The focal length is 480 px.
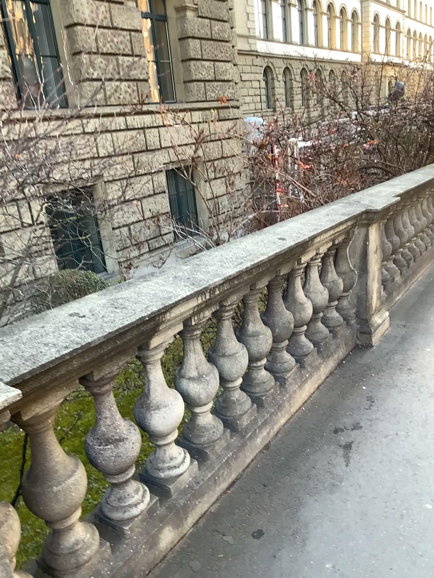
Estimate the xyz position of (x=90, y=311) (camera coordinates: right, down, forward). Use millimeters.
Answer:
(-409, 94, 1557)

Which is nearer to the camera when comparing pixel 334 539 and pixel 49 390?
pixel 49 390

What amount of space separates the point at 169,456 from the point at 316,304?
4.98 ft

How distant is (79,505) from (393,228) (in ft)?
12.1

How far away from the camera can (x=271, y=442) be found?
8.34 ft

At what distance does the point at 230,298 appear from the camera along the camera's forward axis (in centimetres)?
219

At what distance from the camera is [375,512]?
2031 mm

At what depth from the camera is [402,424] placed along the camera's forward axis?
2.60 metres

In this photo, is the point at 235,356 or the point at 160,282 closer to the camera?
the point at 160,282

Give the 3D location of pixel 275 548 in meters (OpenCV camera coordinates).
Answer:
(0.24, 1.05, 1.88)

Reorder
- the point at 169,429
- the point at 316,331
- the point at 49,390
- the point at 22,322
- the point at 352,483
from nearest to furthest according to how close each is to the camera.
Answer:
the point at 49,390 → the point at 22,322 → the point at 169,429 → the point at 352,483 → the point at 316,331

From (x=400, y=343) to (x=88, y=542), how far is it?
2.68m

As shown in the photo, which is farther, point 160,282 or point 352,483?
point 352,483

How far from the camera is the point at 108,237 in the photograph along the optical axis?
219 cm

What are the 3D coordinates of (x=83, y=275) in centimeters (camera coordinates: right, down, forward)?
(-54, -3, 195)

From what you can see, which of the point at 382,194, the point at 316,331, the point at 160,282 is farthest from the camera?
the point at 382,194

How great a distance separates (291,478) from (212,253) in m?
1.13

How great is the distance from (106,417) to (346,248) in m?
2.29

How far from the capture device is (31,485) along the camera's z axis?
1.51 meters

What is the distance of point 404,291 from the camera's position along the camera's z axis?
14.8ft

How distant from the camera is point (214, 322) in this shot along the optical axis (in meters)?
2.18

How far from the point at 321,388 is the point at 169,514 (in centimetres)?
143

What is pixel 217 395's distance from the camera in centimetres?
236
